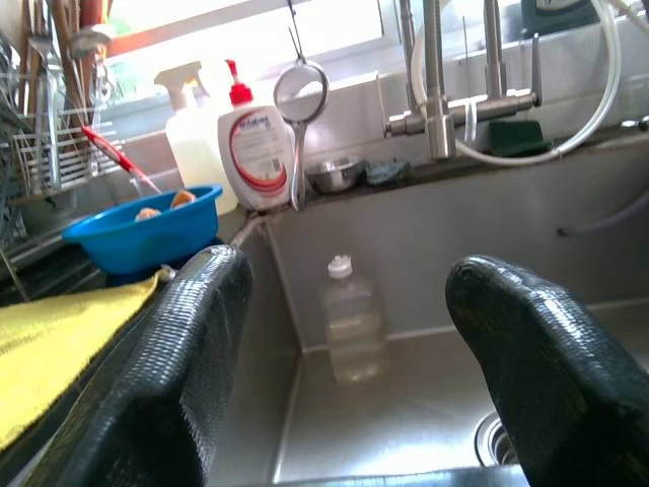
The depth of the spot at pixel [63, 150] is 471 millimeters.
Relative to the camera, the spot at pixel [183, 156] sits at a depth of 543 millimeters.
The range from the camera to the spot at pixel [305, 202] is 535 millimeters.
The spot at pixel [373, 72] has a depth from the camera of 592 millimeters.
